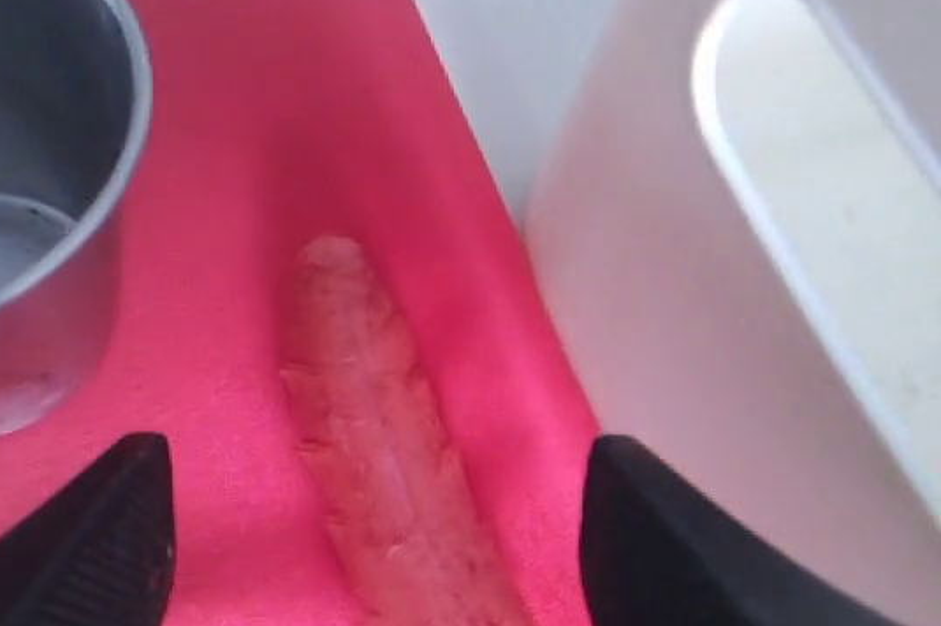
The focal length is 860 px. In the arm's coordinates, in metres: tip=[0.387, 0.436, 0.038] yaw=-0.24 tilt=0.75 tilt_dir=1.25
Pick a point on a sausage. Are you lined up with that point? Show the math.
Sausage: pixel (396, 537)
Where the gripper would land if lowered vertically: (357, 530)
Offset right in the picture ~ 0.008 m
Offset up in the picture ~ -0.001 m
Picture right, in the arm's axes = (cos(yaw), sin(yaw)) = (cos(-0.24), sin(-0.24)) = (0.971, -0.238)
Picture up, in the arm's axes = (-sin(yaw), cos(yaw)) = (0.238, 0.971)
Move = offset right * picture right + offset up * picture up = 0.008 * (0.971, -0.238) + (-0.001) * (0.238, 0.971) = (0.008, -0.003) m
New position = tip + move = (0.387, 0.436) + (0.008, -0.003) = (0.395, 0.433) m
Length of the move = sqrt(0.008**2 + (-0.003)**2) = 0.009 m
Lined up (within 0.02 m)? 0.009 < 0.02, so yes
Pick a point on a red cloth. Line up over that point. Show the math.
Red cloth: pixel (257, 80)
Where the gripper would land if lowered vertically: (357, 530)
Offset right in the picture ~ -0.025 m
Offset up in the picture ~ 0.108 m
Picture right, in the arm's axes = (cos(yaw), sin(yaw)) = (cos(-0.24), sin(-0.24)) = (0.971, -0.238)
Picture up, in the arm's axes = (-sin(yaw), cos(yaw)) = (0.238, 0.971)
Move = offset right * picture right + offset up * picture up = -0.025 * (0.971, -0.238) + 0.108 * (0.238, 0.971) = (0.001, 0.111) m
New position = tip + move = (0.387, 0.436) + (0.001, 0.111) = (0.388, 0.547) m
Length of the move = sqrt(0.001**2 + 0.111**2) = 0.111 m
Already lined up (within 0.02 m)? 0.111 >= 0.02, so no
